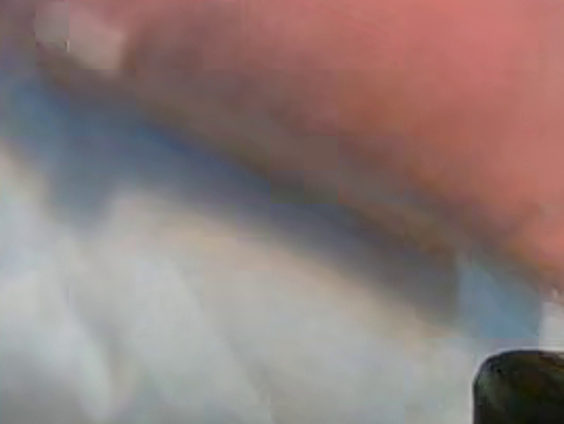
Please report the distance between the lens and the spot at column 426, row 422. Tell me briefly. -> Seen from the camera, the spot at column 426, row 422 lies at a depth of 13.8in.
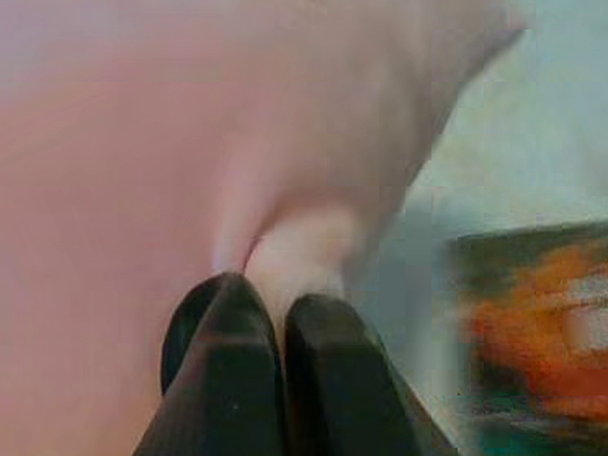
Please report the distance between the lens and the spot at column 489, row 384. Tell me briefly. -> Seen from the camera, the spot at column 489, row 384 lies at a depth of 12.8in.
